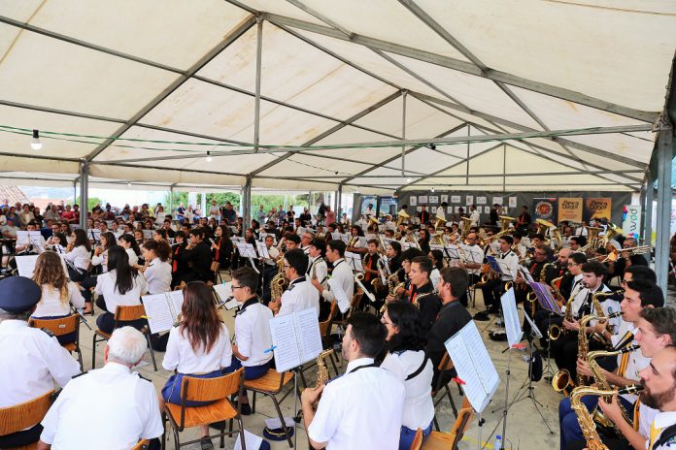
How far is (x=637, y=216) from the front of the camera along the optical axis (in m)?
13.0

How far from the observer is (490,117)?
433 inches

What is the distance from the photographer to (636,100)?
15.7ft

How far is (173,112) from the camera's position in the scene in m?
9.44

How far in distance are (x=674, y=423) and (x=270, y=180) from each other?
15006mm

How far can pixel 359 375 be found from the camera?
7.17 feet

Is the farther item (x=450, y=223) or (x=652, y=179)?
(x=450, y=223)

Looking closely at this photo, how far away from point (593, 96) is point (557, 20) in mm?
2236

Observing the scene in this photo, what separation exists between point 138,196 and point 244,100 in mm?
31362

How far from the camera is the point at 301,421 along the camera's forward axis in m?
4.02

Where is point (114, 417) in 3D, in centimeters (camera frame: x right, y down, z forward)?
(-108, 93, 209)

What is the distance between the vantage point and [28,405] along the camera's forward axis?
8.29 ft

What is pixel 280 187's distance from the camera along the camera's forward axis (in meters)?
17.1

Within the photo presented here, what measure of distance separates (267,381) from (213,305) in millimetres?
917

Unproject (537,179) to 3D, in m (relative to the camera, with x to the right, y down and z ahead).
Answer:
(9.23, -2.09, 19.92)

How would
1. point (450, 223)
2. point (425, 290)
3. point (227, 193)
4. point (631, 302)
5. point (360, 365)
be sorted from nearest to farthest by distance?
point (360, 365) < point (631, 302) < point (425, 290) < point (450, 223) < point (227, 193)

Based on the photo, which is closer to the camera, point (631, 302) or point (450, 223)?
point (631, 302)

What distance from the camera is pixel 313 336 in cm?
331

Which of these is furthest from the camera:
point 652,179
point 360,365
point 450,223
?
point 450,223

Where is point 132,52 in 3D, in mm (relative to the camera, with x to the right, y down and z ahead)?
(-3507, -2943, 7355)

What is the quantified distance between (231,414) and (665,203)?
201 inches

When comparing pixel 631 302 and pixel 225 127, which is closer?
pixel 631 302

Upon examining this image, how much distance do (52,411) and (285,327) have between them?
4.69ft
